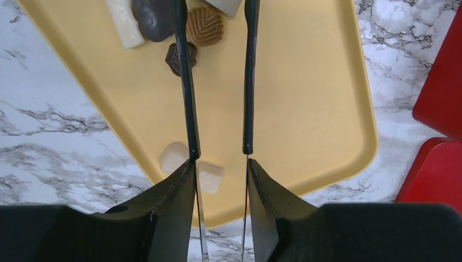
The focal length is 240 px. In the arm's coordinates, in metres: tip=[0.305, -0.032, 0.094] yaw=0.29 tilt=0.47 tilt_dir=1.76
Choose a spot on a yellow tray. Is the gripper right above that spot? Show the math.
Yellow tray: at (305, 82)
Going straight down, the gripper lands at: (220, 120)
Gap right in the picture: about 0.076 m
Gap up in the picture: about 0.036 m
Picture right, in the arm's axes = (cos(yaw), sin(yaw)) = (cos(0.29), sin(0.29)) = (0.958, 0.286)
Picture up, in the arm's axes = (-sin(yaw), cos(yaw)) = (-0.286, 0.958)
Move = gap right * picture right + gap up * picture up = 0.076 * (0.958, 0.286) + 0.036 * (-0.286, 0.958) = (0.063, 0.056) m
New position = tip + move = (0.305, -0.032) + (0.063, 0.056) = (0.368, 0.024) m
Length of the move = sqrt(0.063^2 + 0.056^2) = 0.084 m
Lined up (within 0.02 m)? 0.084 >= 0.02, so no
